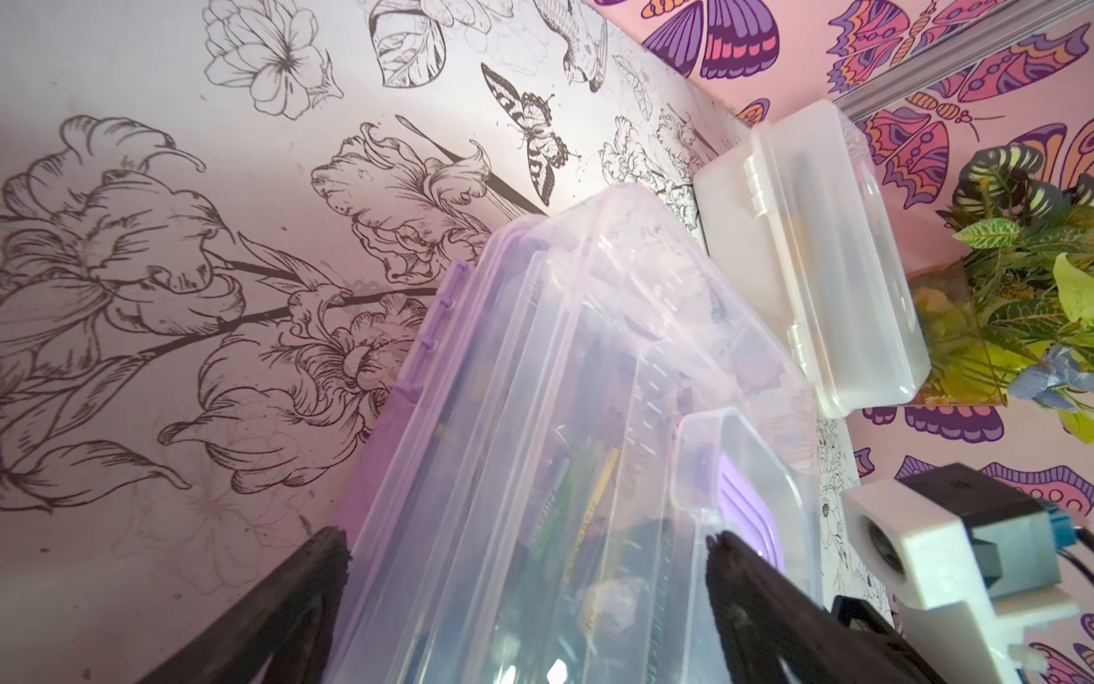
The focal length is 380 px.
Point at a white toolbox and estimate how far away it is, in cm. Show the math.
Pixel: (829, 267)
Opposite edges: (766, 123), (850, 412)
Size in pixels = √((850 - 766)² + (412 - 123)²) = 301 px
Physical size ≈ 25.6 cm
Depth = focal length · physical size / size in pixels = 380 · 25.6 / 301 = 32.3 cm
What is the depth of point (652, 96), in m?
0.404
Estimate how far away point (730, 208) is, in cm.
38.7
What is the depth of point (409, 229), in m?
0.205
